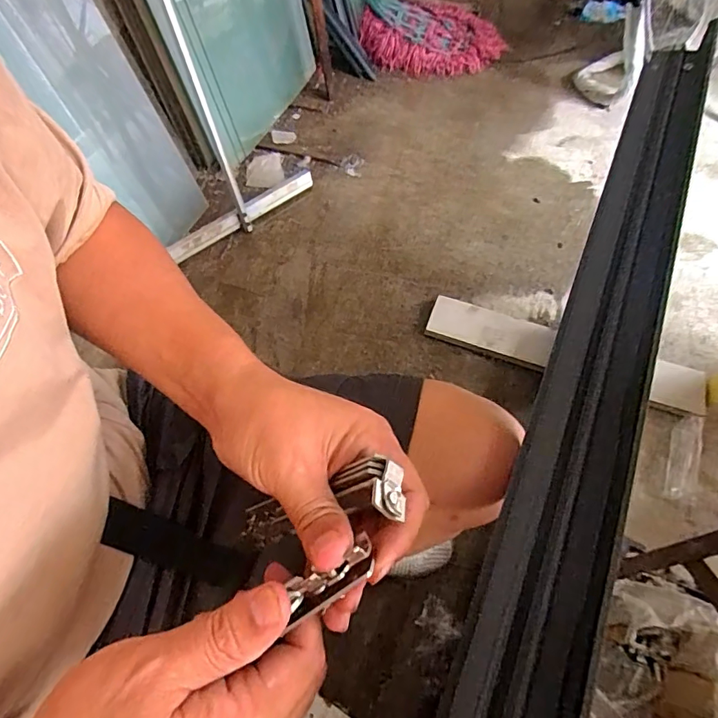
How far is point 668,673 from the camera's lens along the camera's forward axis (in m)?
0.69

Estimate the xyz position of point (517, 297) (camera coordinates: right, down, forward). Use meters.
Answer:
(0.356, -0.144, 1.104)

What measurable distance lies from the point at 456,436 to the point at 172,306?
0.23 meters

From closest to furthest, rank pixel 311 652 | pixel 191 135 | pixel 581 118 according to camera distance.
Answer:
1. pixel 311 652
2. pixel 191 135
3. pixel 581 118

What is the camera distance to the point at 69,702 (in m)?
0.19

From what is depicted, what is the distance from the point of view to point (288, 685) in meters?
0.22

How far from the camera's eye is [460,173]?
1.30 m

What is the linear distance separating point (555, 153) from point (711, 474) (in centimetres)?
90.2

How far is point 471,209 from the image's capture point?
4.023 ft

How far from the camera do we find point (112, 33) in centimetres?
94.3

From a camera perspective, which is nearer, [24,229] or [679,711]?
[24,229]

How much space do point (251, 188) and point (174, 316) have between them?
3.402 feet

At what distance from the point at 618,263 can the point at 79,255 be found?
45.3cm

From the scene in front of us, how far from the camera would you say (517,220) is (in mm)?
1214

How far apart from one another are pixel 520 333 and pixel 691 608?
1.717 feet

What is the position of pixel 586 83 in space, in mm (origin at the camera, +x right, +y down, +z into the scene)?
(694, -857, 1482)

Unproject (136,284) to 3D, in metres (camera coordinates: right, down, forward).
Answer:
(-0.166, -0.055, 0.331)

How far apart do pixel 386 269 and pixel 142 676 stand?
100.5cm

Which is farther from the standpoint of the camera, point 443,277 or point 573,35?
point 573,35

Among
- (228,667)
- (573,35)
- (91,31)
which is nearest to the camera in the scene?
(228,667)

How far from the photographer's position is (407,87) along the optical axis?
4.890 feet

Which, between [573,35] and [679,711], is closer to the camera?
[679,711]

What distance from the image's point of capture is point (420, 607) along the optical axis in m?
0.77
